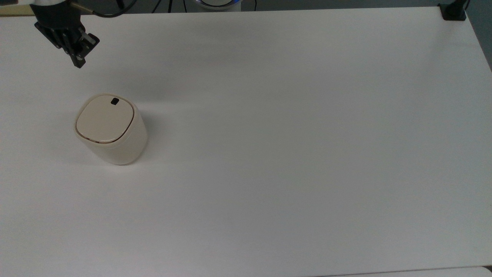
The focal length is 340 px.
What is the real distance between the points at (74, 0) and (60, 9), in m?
0.03
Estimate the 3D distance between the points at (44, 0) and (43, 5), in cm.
1.1
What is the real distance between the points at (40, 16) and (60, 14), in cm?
3.4
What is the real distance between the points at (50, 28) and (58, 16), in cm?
3.2
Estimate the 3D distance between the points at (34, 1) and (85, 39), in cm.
10.8
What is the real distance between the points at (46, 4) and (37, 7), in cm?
2.9
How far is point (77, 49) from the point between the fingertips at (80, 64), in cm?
5.2
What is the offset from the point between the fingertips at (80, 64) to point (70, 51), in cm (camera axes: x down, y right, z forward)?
-1.4, 0.5, -5.0
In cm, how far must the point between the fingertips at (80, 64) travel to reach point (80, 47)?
5.4
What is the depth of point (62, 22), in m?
0.58
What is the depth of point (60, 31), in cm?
63.1
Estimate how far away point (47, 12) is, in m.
0.56
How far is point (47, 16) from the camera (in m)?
0.57
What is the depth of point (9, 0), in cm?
52.4
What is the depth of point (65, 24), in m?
0.59
